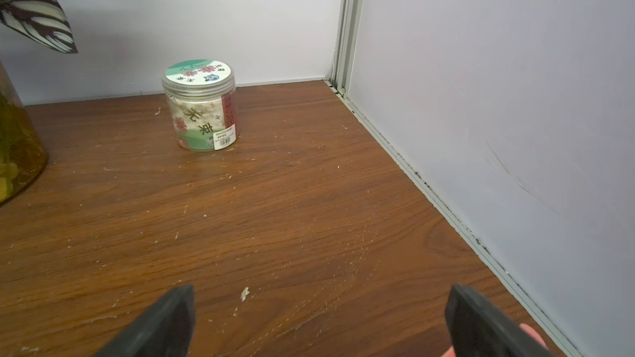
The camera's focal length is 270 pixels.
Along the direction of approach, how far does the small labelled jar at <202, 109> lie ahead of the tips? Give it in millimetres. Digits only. 254
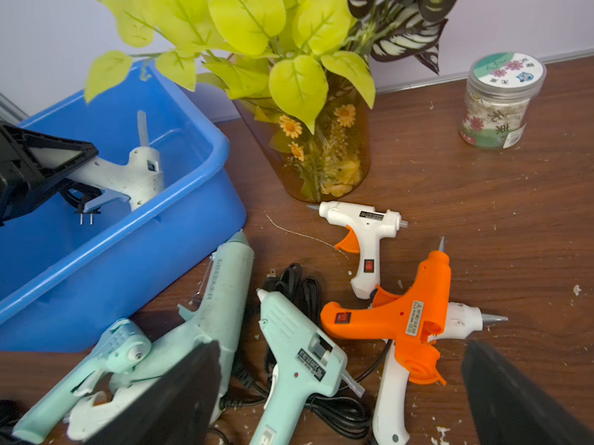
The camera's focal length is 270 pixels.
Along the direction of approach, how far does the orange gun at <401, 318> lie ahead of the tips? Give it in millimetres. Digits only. 105
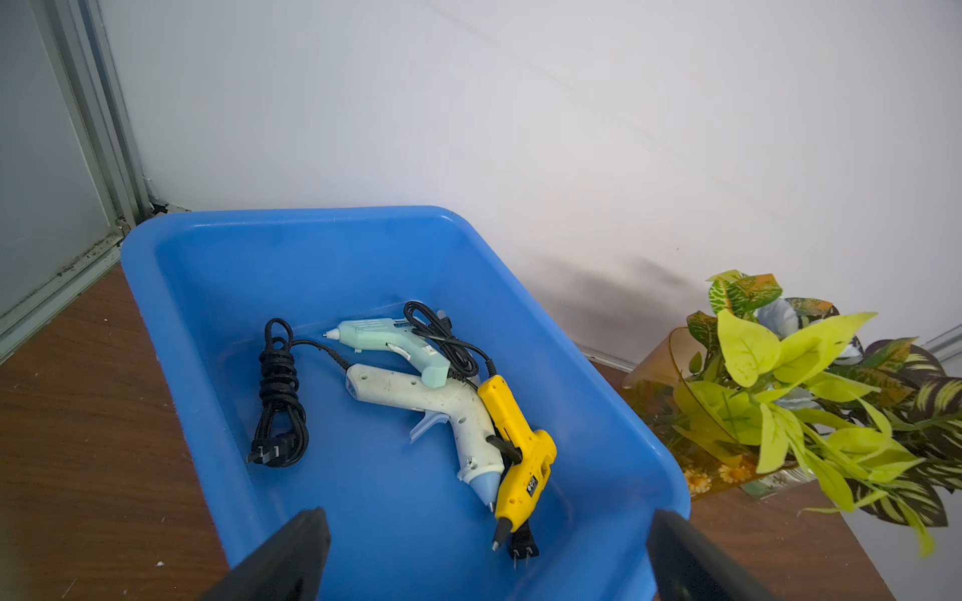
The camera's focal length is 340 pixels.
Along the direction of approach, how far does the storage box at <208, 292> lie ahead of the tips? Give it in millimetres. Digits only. 203
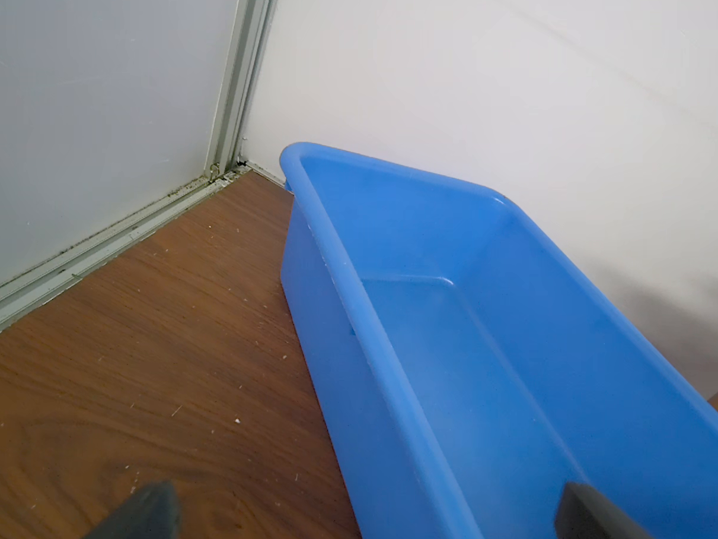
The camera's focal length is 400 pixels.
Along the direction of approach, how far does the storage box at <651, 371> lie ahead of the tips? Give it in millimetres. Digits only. 208
